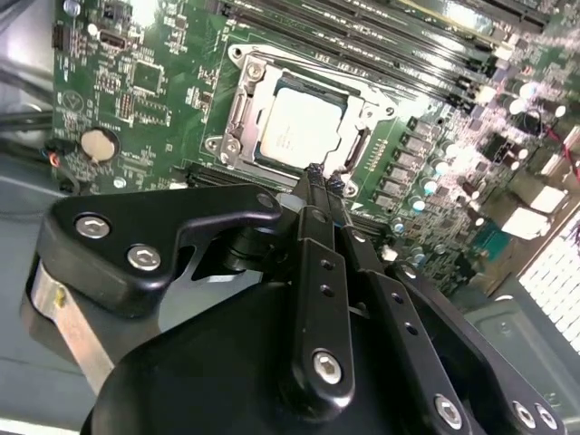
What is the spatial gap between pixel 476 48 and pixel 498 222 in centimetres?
10.5

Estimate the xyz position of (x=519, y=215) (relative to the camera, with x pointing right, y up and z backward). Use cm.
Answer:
(13.9, 0.0, -21.5)

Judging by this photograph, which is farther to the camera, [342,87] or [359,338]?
[342,87]

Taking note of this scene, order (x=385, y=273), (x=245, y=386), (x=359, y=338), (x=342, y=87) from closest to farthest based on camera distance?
(x=245, y=386)
(x=359, y=338)
(x=385, y=273)
(x=342, y=87)

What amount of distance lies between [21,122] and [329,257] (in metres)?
0.234

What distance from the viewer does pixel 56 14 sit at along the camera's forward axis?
0.188m

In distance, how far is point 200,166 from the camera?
0.228m

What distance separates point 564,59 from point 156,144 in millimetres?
241

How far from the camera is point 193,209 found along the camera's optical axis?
3.63 inches

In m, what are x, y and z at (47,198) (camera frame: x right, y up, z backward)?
(-0.153, 0.011, -0.227)

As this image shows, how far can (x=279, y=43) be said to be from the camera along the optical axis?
0.632 ft

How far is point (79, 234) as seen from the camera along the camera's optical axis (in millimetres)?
69

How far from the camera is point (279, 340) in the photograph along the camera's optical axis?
72 mm

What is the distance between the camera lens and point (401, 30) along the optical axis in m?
0.188

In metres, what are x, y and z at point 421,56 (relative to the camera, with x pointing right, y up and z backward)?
(0.073, 0.087, -0.195)

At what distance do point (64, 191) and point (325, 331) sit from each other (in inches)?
9.01

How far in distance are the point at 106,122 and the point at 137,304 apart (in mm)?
185

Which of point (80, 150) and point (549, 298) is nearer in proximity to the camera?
point (549, 298)

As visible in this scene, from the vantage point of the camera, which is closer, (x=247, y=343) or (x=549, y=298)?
(x=247, y=343)

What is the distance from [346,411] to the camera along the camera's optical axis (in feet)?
0.209

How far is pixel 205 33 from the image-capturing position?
19.2 centimetres

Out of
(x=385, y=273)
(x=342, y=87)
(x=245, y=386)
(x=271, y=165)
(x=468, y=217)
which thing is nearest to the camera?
(x=245, y=386)
